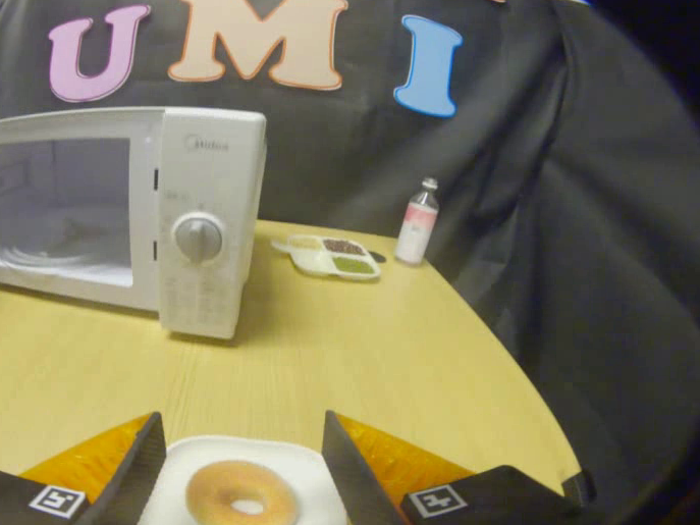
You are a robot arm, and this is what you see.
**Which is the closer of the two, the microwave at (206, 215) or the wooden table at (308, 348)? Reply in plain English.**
The microwave is nearer the lens.

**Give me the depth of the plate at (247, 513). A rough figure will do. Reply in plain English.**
0.15 m from the camera.

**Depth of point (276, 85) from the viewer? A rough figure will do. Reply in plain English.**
It's 0.59 m away.

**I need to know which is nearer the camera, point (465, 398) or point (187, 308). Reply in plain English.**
Point (187, 308), I think.

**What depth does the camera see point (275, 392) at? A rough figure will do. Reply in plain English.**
0.28 m, roughly.

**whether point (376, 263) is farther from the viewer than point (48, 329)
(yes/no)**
Yes

